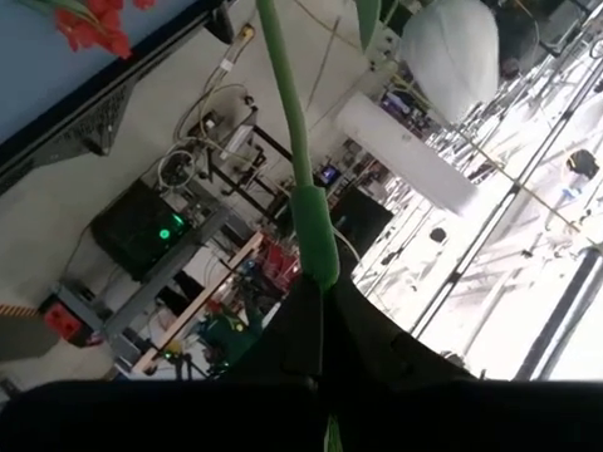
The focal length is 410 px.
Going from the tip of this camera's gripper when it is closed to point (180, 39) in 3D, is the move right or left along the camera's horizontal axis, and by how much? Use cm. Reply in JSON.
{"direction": "left", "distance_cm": 15.7}

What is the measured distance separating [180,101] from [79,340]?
1.888m

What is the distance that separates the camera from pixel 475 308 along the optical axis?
3.909 metres

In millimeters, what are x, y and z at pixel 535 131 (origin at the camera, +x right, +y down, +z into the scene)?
(2452, -995, 4327)

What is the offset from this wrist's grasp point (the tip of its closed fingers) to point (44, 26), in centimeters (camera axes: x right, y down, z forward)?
(-23.5, -19.7, 23.9)

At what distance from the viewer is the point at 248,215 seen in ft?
11.284

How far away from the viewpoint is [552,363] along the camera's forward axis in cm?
301.3

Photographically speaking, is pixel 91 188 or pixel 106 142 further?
pixel 91 188

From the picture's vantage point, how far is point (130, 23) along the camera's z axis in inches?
16.92

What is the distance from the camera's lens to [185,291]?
3124 mm

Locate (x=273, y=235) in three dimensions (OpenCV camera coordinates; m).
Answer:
(-0.233, 0.076, 3.275)

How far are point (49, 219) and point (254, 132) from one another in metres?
1.835

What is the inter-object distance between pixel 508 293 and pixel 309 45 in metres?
2.810

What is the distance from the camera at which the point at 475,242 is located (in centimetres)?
427.5

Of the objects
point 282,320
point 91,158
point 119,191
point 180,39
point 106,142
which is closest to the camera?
point 282,320

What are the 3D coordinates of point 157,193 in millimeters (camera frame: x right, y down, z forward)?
(-1025, -228, 2834)

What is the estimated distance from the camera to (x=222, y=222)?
10.207 feet

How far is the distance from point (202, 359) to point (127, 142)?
1871 mm

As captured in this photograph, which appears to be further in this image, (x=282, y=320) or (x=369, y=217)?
(x=369, y=217)

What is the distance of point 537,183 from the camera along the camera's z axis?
415.1cm

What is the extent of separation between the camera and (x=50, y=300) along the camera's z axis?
291.8 cm

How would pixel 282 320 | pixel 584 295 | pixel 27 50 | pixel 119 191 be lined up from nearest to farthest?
pixel 282 320 < pixel 27 50 < pixel 119 191 < pixel 584 295

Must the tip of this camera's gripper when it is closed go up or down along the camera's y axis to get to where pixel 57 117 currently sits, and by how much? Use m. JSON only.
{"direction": "up", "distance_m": 0.137}

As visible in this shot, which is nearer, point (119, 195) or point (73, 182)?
point (73, 182)

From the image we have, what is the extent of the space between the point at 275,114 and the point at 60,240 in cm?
230.6

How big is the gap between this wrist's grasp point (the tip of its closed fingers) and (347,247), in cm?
299.1

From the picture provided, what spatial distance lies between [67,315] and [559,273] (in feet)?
12.898
